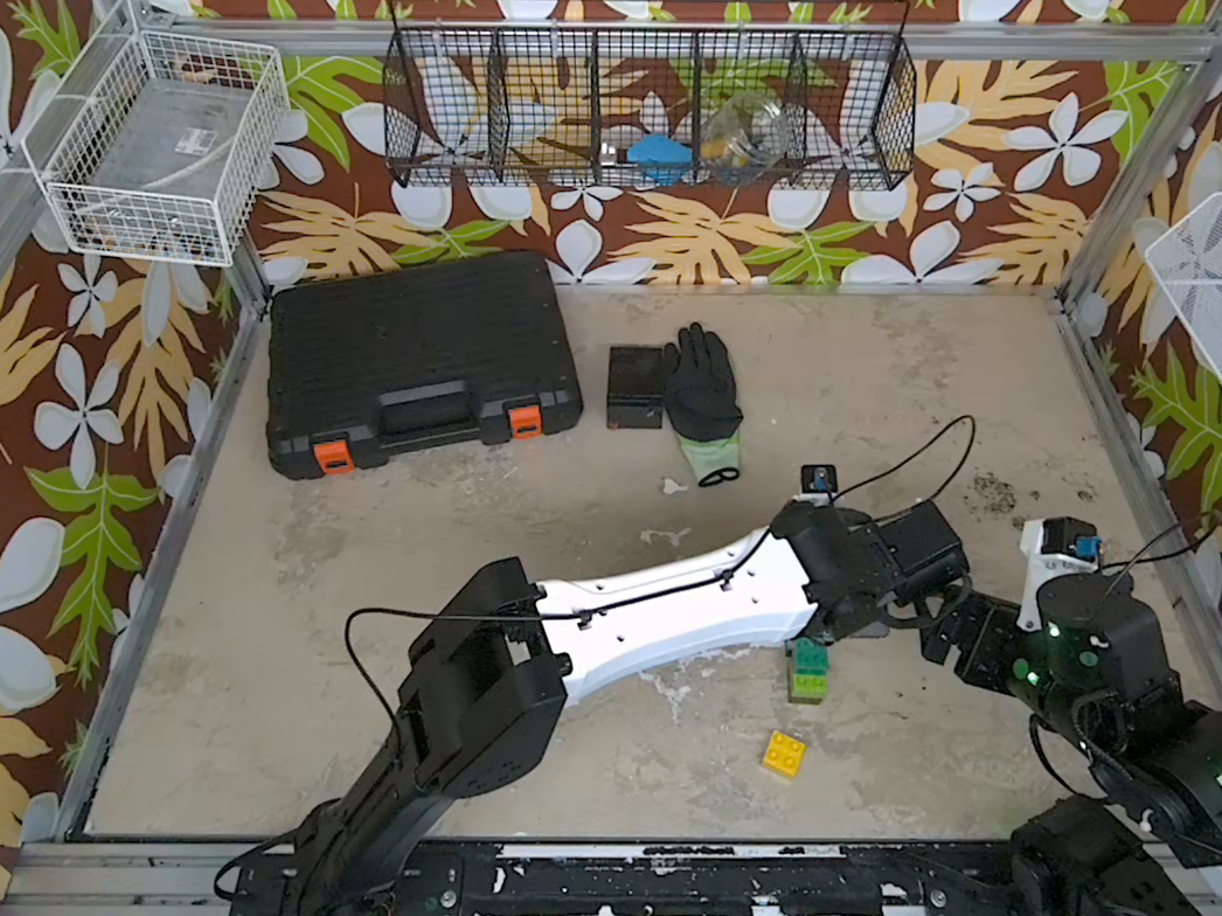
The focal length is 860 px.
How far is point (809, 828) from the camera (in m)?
0.801
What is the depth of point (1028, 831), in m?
0.685
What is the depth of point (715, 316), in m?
1.205
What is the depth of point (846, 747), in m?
0.843
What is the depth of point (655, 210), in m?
1.155
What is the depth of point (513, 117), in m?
1.010
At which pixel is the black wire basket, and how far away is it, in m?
(498, 94), 0.985 m
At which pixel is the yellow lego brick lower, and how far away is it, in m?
(786, 755), 0.819 m
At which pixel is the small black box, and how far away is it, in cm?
(638, 381), 109.3 cm
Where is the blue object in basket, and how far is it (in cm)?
(666, 161), 95.4 cm
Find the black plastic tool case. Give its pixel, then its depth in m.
(431, 354), 1.085 m
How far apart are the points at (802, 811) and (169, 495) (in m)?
0.809
